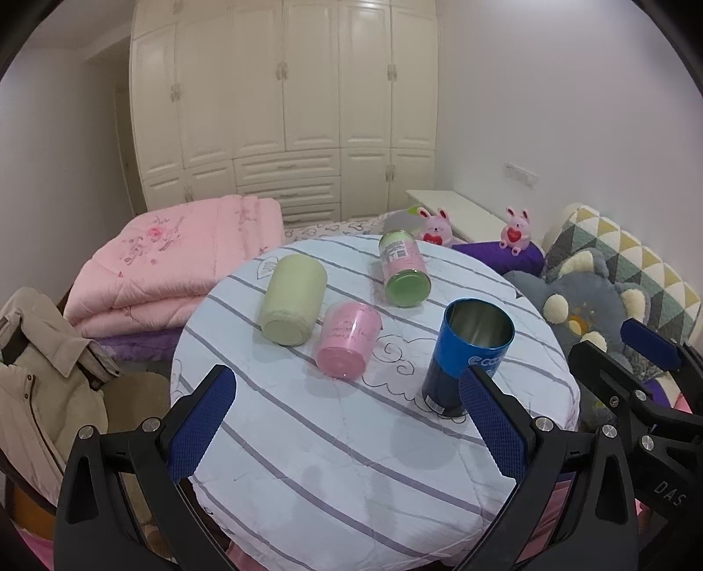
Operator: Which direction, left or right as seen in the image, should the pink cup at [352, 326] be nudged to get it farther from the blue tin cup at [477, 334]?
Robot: Left.
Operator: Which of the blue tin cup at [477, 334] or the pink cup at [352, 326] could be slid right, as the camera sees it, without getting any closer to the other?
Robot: The blue tin cup.
